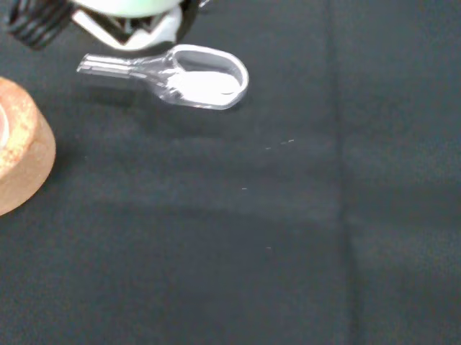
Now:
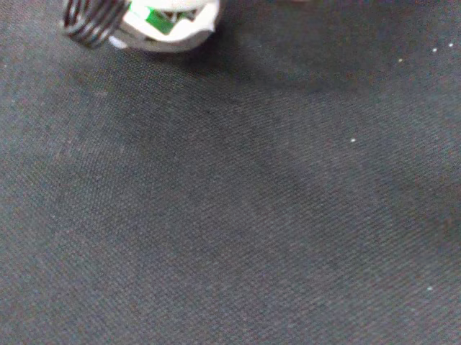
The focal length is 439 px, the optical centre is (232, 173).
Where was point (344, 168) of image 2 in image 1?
[241, 201]
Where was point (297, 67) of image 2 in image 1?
[223, 153]
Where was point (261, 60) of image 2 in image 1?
[207, 150]
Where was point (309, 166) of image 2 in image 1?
[226, 201]
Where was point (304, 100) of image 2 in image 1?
[225, 170]
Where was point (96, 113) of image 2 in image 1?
[132, 180]
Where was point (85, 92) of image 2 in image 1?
[126, 169]
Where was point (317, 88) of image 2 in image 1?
[231, 164]
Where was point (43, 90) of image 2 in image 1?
[107, 169]
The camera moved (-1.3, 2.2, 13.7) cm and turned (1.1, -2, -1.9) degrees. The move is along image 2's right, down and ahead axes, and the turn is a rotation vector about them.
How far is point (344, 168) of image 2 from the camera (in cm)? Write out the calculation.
Match in image 1: (241, 201)
Lens distortion: small
Corrected for the turn = (241, 201) rotated by (-1.1, 2, 1.9) degrees = (255, 210)
Parallax in x = 255 - 344 = -89 px
Pixels from centre = 255 - 232 = 23 px
Depth = (focal length * move right - pixels from centre * move ahead) / parallax = (439 * (-1.3) - 23 * 13.7) / (-89) = (-570.7 - 315.1) / (-89) = -885.8 / (-89) = 10.0 cm
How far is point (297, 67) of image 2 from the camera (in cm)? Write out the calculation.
Match in image 1: (223, 153)
Lens distortion: small
Corrected for the turn = (223, 153) rotated by (-1.1, 2, 1.9) degrees = (239, 161)
Parallax in y = 161 - 67 = 94 px
Pixels from centre = 161 - 173 = -12 px
Depth = (focal length * move down - pixels from centre * move ahead) / parallax = (439 * 2.2 - (-12) * 13.7) / 94 = (965.8 - (-164.4)) / 94 = 1130.2 / 94 = 12.0 cm
